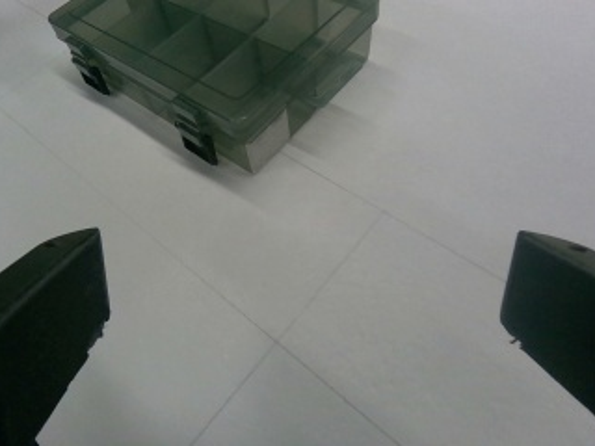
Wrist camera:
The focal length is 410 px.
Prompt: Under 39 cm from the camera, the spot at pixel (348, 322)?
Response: Yes

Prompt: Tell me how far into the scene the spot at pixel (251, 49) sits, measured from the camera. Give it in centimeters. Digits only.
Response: 25.3

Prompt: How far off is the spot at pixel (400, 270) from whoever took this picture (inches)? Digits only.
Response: 8.4

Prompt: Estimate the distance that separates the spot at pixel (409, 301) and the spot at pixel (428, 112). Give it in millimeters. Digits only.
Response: 129

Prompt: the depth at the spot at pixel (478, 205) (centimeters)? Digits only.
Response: 23.0

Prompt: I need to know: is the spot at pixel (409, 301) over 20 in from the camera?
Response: No

